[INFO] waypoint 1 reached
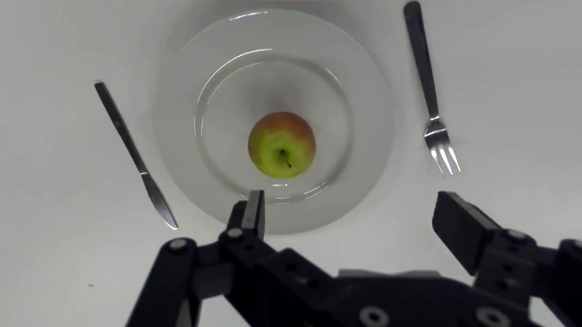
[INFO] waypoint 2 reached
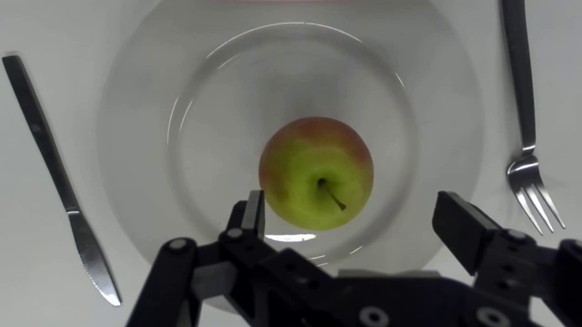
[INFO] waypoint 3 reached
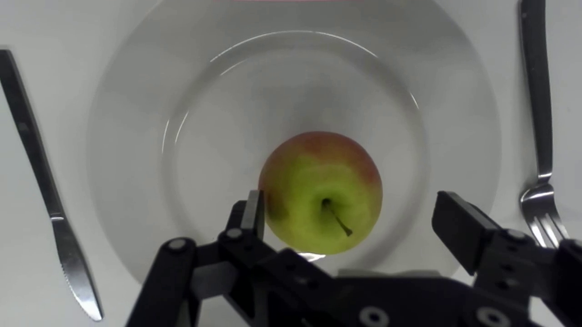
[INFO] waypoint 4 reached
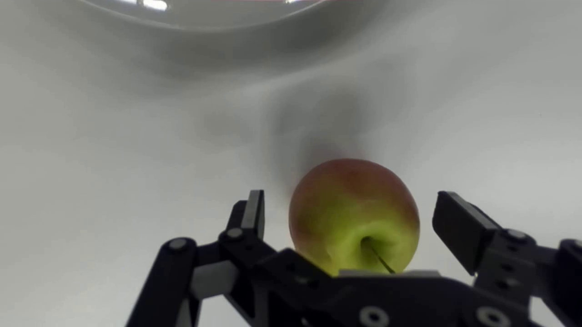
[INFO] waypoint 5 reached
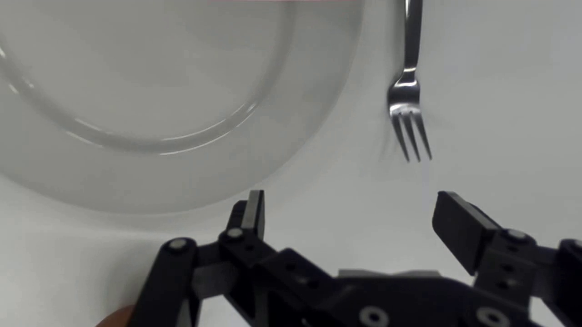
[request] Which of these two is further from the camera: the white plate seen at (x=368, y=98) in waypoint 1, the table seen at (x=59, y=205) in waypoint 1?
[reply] The table sits farther back.
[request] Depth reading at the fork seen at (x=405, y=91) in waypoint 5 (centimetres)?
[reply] I'd say 22.5 centimetres.
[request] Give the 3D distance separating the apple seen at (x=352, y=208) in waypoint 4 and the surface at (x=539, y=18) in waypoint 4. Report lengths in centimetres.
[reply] Just about 16.6 centimetres.
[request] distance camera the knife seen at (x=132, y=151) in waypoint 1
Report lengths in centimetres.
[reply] It's roughly 37.3 centimetres from the lens.
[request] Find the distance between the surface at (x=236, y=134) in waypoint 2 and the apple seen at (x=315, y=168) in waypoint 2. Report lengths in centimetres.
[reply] The distance is about 8.1 centimetres.
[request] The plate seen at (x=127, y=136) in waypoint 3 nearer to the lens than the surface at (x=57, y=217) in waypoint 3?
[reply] yes
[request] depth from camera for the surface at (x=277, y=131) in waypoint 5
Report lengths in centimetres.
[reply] 20.3 centimetres from the camera.
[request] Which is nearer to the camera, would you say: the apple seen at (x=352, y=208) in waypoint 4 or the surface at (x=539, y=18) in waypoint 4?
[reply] That's the apple seen at (x=352, y=208) in waypoint 4.
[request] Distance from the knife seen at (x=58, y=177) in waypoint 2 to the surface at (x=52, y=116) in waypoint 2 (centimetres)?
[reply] Estimated: 4.4 centimetres.
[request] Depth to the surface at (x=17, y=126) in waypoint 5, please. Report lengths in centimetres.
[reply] Close to 18.5 centimetres.
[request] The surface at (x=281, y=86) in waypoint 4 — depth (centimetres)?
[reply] Approximately 17.5 centimetres.
